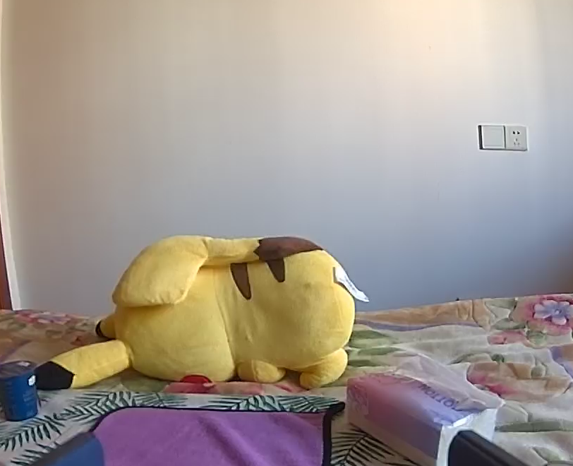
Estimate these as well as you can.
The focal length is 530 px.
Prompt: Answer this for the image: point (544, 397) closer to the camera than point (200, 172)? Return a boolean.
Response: True

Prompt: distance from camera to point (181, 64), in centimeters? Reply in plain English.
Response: 176 cm from the camera.

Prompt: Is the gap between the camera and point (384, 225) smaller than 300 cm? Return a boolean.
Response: True

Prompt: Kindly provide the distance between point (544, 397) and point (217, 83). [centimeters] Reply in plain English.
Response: It comes to 147 cm.

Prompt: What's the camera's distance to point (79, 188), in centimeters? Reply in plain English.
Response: 186 cm from the camera.

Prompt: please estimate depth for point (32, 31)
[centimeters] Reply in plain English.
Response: 183 cm.

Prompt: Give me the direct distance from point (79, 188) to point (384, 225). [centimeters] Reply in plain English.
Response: Around 112 cm.

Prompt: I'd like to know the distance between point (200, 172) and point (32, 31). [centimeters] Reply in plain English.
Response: That's roughly 96 cm.

